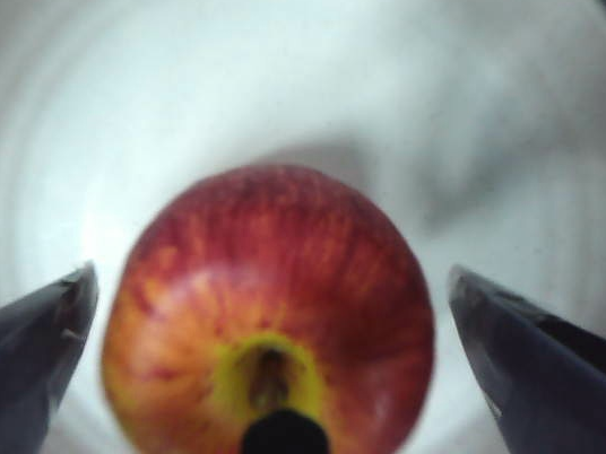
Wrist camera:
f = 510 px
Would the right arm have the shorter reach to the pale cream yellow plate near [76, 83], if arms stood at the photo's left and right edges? no
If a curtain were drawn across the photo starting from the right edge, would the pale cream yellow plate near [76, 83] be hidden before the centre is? no
